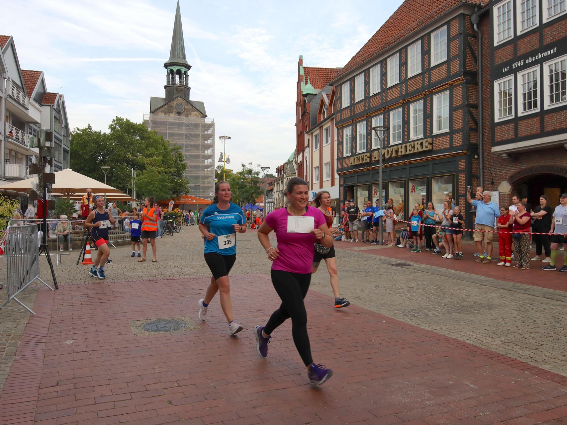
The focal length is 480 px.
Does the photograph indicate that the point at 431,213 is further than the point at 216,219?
Yes

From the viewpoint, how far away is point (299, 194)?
431cm

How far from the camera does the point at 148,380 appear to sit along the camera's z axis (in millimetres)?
4236

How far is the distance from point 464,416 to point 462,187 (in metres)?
18.6

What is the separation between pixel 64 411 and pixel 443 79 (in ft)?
71.6

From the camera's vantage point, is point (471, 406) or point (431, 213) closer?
point (471, 406)

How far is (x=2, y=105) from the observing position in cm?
3215

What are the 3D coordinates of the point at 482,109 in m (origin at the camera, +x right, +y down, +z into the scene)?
(8.47, -4.38, 20.52)

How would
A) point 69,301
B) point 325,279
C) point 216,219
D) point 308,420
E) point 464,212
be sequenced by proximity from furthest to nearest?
point 464,212
point 325,279
point 69,301
point 216,219
point 308,420

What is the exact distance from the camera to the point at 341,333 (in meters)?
5.85

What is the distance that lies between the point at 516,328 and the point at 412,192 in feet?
61.9

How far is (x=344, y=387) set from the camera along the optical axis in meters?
4.08

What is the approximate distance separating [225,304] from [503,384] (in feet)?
10.1

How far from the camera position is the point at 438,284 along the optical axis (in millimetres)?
9848

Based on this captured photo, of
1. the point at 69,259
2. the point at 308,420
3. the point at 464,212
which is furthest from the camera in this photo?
the point at 464,212

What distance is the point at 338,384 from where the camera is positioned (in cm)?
413

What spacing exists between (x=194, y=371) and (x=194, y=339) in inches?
43.3

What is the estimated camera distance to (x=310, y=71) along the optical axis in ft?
163

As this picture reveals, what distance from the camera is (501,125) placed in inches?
735

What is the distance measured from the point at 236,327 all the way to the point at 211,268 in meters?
0.76

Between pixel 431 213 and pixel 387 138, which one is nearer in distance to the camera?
pixel 431 213

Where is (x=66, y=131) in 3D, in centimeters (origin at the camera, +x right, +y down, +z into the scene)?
(-2490, -927, 5540)

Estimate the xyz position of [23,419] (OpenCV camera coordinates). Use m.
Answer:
(-1.85, 1.47, 3.43)
